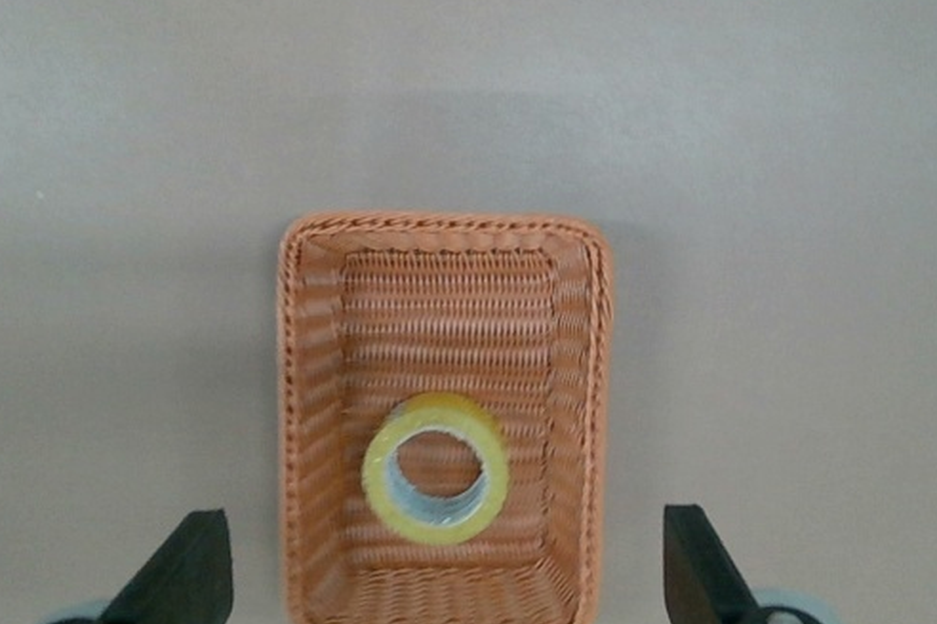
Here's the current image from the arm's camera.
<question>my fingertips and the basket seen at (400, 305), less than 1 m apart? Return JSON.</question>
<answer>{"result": true}</answer>
